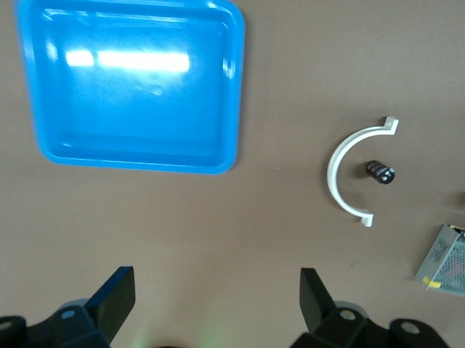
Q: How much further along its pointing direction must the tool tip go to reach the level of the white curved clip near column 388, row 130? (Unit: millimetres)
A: 308 millimetres.
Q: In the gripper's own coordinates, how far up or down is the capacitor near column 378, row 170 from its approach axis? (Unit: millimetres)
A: Up by 46 millimetres.
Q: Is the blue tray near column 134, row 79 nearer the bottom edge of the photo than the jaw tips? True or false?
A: False.
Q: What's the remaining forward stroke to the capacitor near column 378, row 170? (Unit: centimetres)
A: 30.4 centimetres.
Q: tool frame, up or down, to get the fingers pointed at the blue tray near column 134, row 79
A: Up.
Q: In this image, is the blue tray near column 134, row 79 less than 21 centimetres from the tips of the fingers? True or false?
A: False.
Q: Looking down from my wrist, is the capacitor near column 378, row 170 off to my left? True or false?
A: False.
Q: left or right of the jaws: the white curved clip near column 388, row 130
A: Right.
